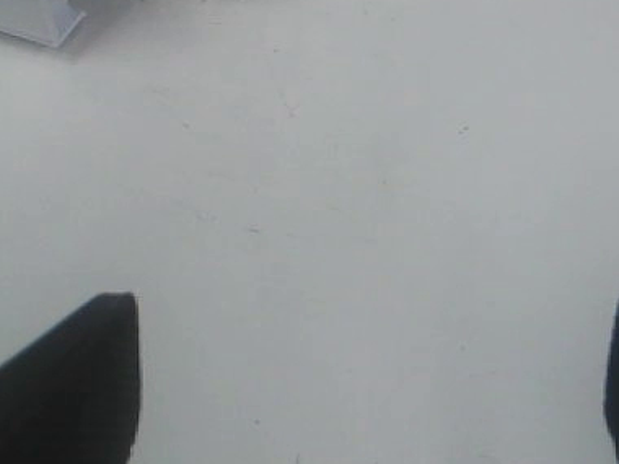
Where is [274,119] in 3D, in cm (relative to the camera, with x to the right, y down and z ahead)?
(-2.0, -6.4, 46.2)

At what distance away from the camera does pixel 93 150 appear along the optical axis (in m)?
0.452

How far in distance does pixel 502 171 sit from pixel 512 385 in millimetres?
122

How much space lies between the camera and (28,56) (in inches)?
19.42

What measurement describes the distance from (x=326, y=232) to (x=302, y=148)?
0.184 ft

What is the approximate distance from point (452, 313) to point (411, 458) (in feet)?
0.234

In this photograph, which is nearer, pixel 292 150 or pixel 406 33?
pixel 292 150

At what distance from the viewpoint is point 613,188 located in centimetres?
43.4

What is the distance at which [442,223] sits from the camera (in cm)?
42.2

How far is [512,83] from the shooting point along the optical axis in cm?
47.7

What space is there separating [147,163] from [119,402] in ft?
1.127

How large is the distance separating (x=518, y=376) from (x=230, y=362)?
0.432 feet

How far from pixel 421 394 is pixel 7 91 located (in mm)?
289

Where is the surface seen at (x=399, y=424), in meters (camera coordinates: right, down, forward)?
(0.040, 0.083, 0.367)

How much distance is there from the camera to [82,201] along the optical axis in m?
0.434

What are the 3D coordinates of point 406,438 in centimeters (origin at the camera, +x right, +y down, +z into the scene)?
(4.2, 8.9, 36.3)

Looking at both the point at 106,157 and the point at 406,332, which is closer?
the point at 406,332

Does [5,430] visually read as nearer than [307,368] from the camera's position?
Yes

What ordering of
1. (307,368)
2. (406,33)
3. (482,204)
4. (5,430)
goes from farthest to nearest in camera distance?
1. (406,33)
2. (482,204)
3. (307,368)
4. (5,430)

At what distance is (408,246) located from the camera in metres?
0.415

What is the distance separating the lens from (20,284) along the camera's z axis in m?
0.408

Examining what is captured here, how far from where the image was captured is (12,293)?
0.405m

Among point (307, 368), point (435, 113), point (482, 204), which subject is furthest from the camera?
point (435, 113)
